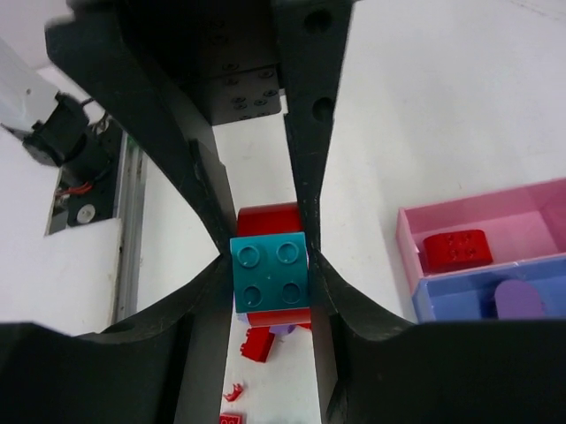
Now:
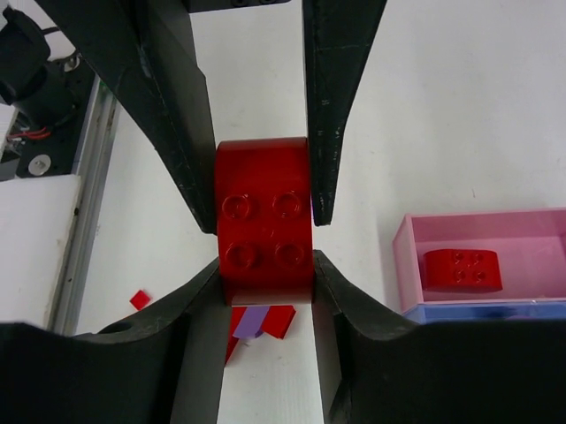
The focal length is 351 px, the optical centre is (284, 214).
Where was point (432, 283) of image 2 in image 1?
[431, 262]
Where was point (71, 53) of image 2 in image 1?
[101, 117]
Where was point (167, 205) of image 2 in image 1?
[197, 233]
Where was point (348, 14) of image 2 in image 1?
moved
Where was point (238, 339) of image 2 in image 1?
[274, 335]
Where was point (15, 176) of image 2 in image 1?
[66, 226]
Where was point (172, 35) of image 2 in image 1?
moved
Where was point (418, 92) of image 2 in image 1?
[399, 107]
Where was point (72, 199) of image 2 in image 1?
[116, 239]
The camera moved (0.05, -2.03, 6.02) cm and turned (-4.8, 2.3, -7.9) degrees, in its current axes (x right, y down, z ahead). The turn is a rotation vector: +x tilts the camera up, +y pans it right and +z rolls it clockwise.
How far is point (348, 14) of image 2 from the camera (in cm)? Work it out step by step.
Match in image 1: it moved, so can't triangulate
Depth by eye ≈ 7.3 cm
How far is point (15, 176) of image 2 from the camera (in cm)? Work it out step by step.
Match in image 1: (66, 226)
Lens distortion: small
Corrected for the turn = (66, 226) rotated by (4.8, -2.3, 7.9) degrees = (47, 165)
Shift in x = 47 - 15 = 32 px
Pixels from centre = 47 - 284 = -237 px
Depth = (focal length × move right - pixels from centre × move ahead) / shift = (351 × 0.05 - (-237) × 6.02) / 32 = (17.55 - (-1426.74)) / 32 = 1444.29 / 32 = 45.1 cm
